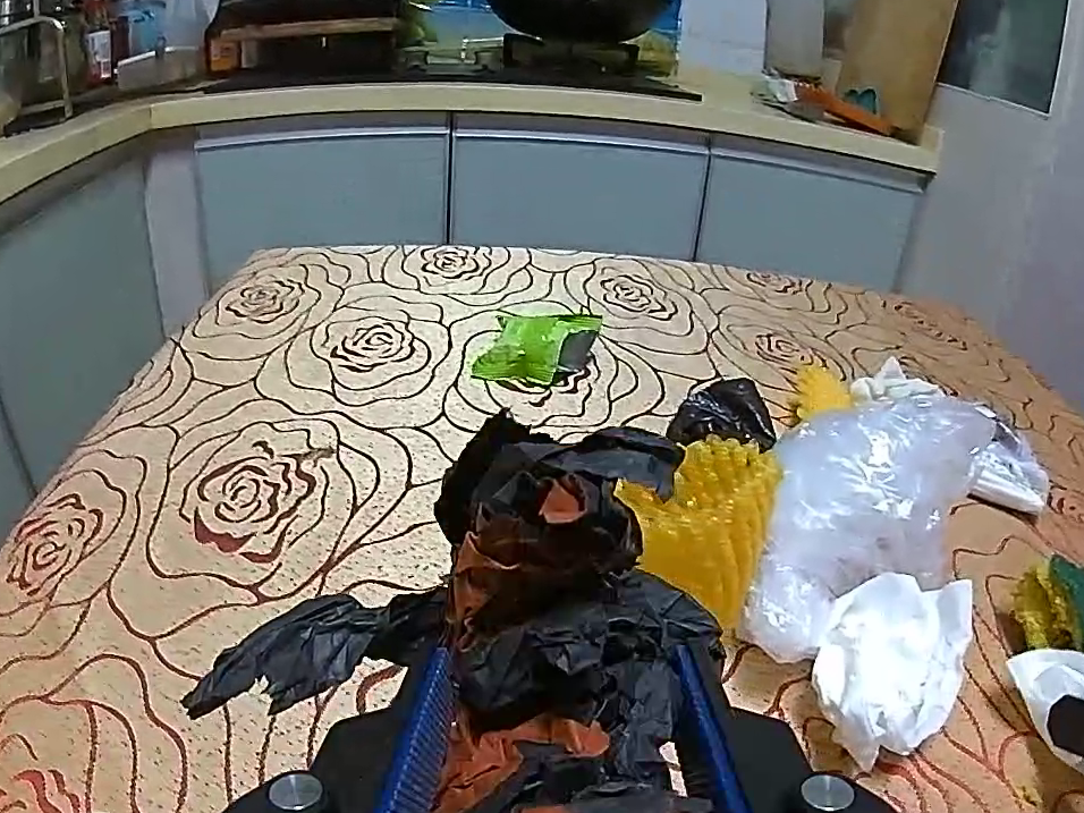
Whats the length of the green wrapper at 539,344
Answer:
2.5 in.
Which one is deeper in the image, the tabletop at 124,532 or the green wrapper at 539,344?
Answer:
The green wrapper.
